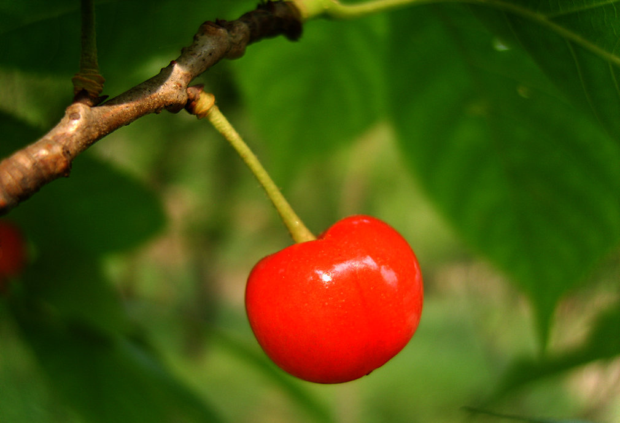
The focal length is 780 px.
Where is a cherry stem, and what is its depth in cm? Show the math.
Location: (254, 166)
Edge pixels: (201, 92), (307, 239)
Apparent span = √((307 − 201)² + (239 − 92)²) = 181 px
Real span ≈ 1.7 cm
Depth = focal length × real span ÷ apparent span = 780 × 1.7 ÷ 181 = 7.3 cm
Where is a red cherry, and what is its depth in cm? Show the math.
Location: (337, 301)
Edge pixels: (259, 341), (417, 260)
Apparent span = √((417 − 259)² + (341 − 260)²) = 178 px
Real span ≈ 1.6 cm
Depth = focal length × real span ÷ apparent span = 780 × 1.6 ÷ 178 = 7.0 cm
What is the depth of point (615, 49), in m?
0.08
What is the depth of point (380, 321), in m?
0.07
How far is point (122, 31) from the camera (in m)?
0.09
